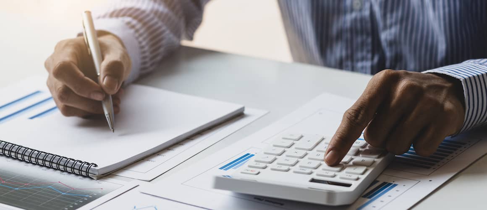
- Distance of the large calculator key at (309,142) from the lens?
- 747 millimetres
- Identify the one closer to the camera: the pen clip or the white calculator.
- the white calculator
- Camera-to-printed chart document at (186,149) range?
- 792 millimetres
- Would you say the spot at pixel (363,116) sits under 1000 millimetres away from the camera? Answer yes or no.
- yes
